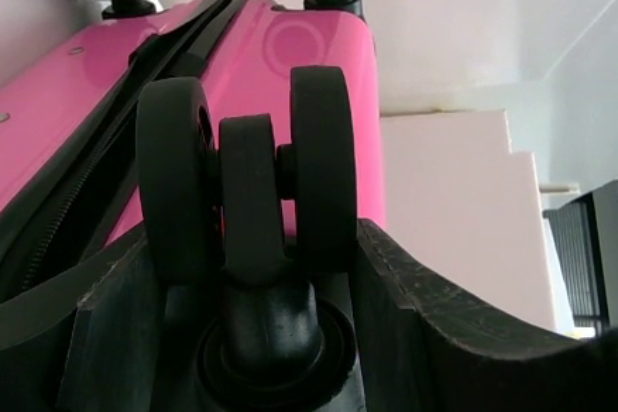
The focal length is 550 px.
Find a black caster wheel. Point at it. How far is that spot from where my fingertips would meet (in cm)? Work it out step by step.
Where the fingertips would meet: at (257, 226), depth ≈ 14.9 cm
Black caster wheel: at (182, 215), depth ≈ 12.5 cm
Forward = object depth - fingertip depth = 12.5 - 14.9 = -2.4 cm
Right of the fingertips ≈ -1.6 cm
Down from the fingertips ≈ -0.5 cm
Total distance = √(forward² + right² + down²) = √((-2.4)² + (-1.6)² + (-0.5)²) = 2.9 cm
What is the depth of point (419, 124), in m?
0.952
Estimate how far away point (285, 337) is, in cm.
13.3
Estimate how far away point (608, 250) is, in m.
3.813
